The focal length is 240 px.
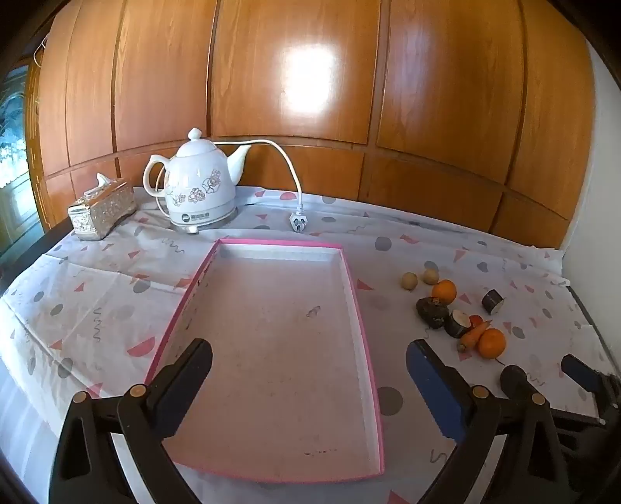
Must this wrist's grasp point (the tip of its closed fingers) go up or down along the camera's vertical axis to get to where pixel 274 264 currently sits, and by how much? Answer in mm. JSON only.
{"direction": "up", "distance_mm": 42}

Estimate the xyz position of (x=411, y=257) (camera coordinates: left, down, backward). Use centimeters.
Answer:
(-18.4, -2.2, -40.0)

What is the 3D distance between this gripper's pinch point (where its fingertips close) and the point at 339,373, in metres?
0.104

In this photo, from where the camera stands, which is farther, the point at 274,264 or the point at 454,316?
the point at 274,264

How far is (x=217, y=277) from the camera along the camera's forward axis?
30.6 cm

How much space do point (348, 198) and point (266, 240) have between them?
0.272 metres

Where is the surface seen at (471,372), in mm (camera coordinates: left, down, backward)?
(-190, 120, -211)

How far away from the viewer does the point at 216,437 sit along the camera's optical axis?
0.145 metres

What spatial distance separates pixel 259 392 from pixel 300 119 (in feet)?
1.641

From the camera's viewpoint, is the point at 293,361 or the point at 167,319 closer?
the point at 293,361

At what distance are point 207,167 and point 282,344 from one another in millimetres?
331

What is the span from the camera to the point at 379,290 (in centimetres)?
31.9

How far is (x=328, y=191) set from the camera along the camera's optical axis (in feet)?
1.735

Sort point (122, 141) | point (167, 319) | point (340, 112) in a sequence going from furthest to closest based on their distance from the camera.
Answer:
point (122, 141)
point (340, 112)
point (167, 319)

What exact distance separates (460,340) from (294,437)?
0.222m

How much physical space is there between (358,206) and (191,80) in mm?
523

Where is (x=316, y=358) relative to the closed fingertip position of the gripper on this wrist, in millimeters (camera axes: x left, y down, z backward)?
(-8, 52, -89)

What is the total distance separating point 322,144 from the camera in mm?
473

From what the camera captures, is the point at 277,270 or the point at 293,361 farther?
the point at 277,270

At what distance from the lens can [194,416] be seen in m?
0.155

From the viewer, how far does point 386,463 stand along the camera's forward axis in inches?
5.41

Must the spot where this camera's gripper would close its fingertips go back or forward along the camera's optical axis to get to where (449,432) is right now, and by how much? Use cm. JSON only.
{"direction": "back", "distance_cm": 7.3}

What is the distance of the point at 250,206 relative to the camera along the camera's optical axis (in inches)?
20.37

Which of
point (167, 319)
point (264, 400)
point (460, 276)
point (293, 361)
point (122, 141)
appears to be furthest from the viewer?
point (122, 141)

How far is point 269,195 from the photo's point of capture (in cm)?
50.6

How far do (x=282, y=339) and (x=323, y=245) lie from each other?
0.159m

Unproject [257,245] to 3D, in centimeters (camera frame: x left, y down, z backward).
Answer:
(7.4, -3.6, -34.1)
